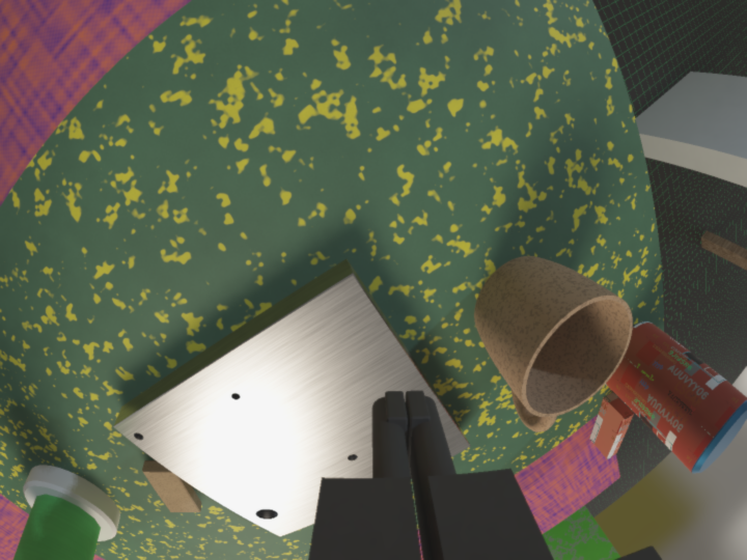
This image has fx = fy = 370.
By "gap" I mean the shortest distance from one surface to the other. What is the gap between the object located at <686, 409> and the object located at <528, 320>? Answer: 8.3 centimeters
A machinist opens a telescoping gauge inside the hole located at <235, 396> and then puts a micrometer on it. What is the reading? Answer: 0.5 centimeters
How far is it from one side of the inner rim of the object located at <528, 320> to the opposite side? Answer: 6.6 centimeters
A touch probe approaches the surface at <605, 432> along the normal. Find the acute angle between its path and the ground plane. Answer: 0 degrees
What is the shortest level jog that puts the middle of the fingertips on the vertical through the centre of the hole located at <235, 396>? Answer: 7.6 centimeters
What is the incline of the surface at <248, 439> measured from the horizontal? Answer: 0 degrees
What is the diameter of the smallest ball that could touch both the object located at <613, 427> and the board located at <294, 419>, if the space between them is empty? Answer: 15.1 centimeters
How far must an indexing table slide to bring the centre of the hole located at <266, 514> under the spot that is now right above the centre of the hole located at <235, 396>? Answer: 11.8 centimeters
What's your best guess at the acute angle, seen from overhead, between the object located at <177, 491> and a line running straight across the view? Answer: 89 degrees
